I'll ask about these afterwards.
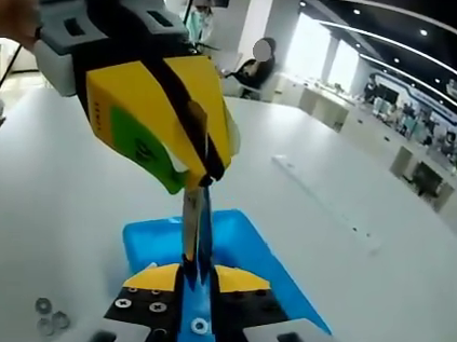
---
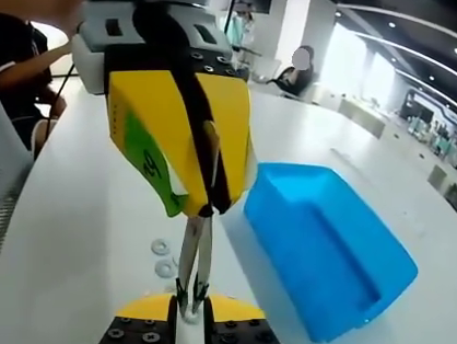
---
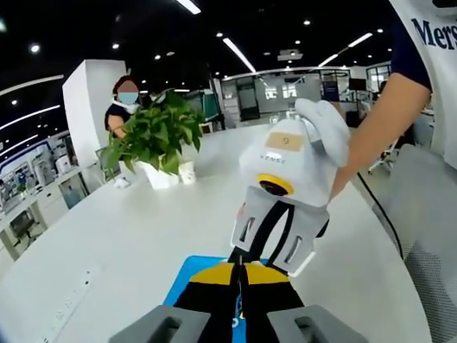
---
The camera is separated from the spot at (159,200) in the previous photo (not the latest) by 0.22 m.
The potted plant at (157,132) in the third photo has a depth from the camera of 0.50 m.
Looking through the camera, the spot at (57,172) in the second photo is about 0.21 m away.
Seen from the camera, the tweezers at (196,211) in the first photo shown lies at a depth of 0.09 m.
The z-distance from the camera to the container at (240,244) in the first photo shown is 0.23 m.
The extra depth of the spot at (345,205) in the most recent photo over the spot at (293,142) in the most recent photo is 0.22 m.
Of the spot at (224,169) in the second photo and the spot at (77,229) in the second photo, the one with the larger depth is the spot at (77,229) in the second photo.
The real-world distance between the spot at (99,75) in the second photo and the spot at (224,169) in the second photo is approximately 0.06 m.
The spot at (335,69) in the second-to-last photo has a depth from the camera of 3.92 m.
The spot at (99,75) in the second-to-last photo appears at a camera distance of 0.08 m.
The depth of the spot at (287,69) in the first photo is 4.06 m.
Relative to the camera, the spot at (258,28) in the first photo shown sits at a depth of 3.51 m.
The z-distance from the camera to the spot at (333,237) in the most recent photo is 0.27 m.
